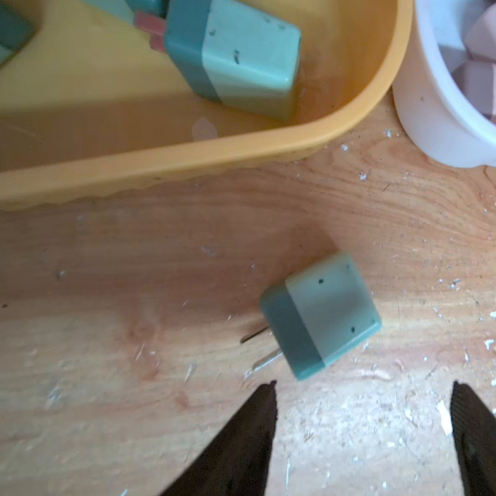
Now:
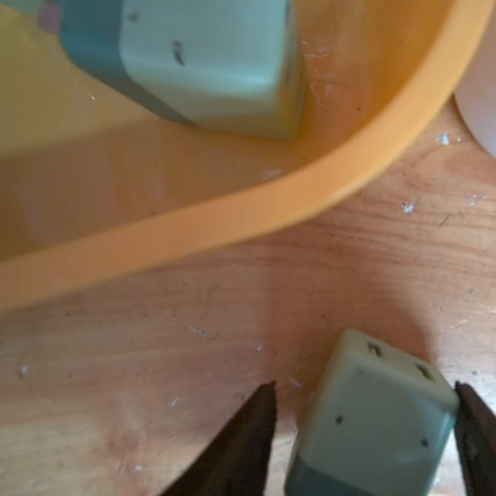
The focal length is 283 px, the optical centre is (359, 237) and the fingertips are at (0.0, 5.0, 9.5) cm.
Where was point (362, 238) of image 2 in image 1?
[331, 194]
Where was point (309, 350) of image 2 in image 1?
[289, 269]
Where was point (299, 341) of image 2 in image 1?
[283, 262]
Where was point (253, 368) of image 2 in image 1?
[247, 280]
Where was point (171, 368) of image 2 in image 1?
[185, 277]
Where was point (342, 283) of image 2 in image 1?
[315, 223]
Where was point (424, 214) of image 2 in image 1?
[373, 182]
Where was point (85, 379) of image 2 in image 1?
[114, 283]
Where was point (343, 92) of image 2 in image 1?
[322, 94]
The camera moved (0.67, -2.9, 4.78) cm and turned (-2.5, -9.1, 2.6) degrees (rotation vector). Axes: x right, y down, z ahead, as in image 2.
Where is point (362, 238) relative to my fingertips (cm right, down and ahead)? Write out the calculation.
Same point in image 1: (331, 194)
Lens distortion: small
Without the rotation = (331, 194) rotated by (2.5, 9.1, -2.6) degrees = (374, 182)
Shift in y = 182 - 238 = -56 px
Pixels from centre = 182 - 237 = -55 px
Depth = (focal length · move down - pixels from centre · move ahead) / shift = (283 · (-2.9) - (-55) · 4.78) / (-56) = (-820.7 - (-262.9)) / (-56) = -557.8 / (-56) = 10.0 cm
Right of the camera = (x - centre x) · depth / focal length = (362 - 359) · 10.0 / 283 = 0.1 cm
Down from the camera = (y - centre y) · depth / focal length = (238 - 237) · 10.0 / 283 = 0.0 cm
From the fingertips = (right, down, depth) - fingertips = (0.1, 0.0, 10.0) - (0.0, 5.0, 9.5) = (0.1, -5.0, 0.5) cm
Would closing now pinch that exact spot? no
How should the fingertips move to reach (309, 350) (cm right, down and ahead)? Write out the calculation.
Same point in image 1: (289, 269)
Lens distortion: small
Without the rotation = (289, 269) rotated by (2.5, 9.1, -2.6) degrees = (337, 258)
Shift in y = 258 - 350 = -92 px
Pixels from centre = 258 - 237 = 21 px
Depth = (focal length · move down - pixels from centre · move ahead) / shift = (283 · (-2.9) - 21 · 4.78) / (-92) = (-820.7 - 100.38) / (-92) = -921.08 / (-92) = 10.0 cm
Right of the camera ≈ -1.8 cm
Down from the camera ≈ 3.8 cm
From the fingertips = (right, down, depth) - fingertips = (-1.8, 3.8, 10.0) - (0.0, 5.0, 9.5) = (-1.8, -1.2, 0.5) cm
Would closing now pinch that exact spot? maybe
